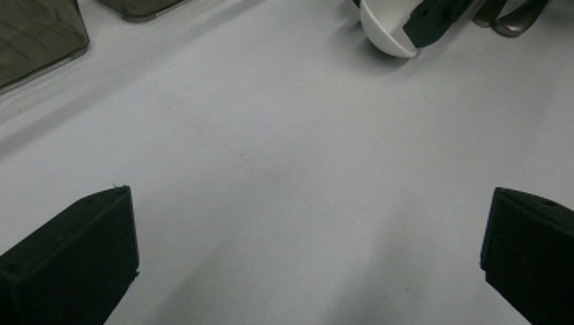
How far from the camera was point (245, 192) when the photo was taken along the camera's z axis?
0.458 ft

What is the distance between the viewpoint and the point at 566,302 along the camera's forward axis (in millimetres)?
61

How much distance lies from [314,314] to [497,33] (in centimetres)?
23.1

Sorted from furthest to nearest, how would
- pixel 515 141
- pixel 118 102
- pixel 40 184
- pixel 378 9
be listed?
1. pixel 378 9
2. pixel 515 141
3. pixel 118 102
4. pixel 40 184

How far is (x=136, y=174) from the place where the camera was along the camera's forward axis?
0.137 metres

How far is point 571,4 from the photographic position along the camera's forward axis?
0.962 ft

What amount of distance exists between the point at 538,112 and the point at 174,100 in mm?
194

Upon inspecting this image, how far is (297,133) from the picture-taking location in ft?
0.534

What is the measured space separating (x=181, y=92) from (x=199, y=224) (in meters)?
0.070

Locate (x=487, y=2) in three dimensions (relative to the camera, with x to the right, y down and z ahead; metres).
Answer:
(0.145, -0.115, 0.264)

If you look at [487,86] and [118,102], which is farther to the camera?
[487,86]

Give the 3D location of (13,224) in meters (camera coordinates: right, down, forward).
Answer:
(-0.094, 0.021, 0.118)

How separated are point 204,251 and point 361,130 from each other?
0.303 ft

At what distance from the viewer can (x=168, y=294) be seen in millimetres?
112

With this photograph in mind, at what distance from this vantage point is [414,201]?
0.149 m

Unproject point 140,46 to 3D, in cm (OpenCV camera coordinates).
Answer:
(-7.6, -6.0, 18.4)

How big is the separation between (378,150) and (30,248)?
0.450 feet

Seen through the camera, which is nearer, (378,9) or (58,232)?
(58,232)

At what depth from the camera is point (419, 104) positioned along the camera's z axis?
188 mm

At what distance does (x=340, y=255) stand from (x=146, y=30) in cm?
15.5

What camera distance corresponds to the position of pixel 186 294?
113mm

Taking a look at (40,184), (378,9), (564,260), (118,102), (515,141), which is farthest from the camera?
(378,9)
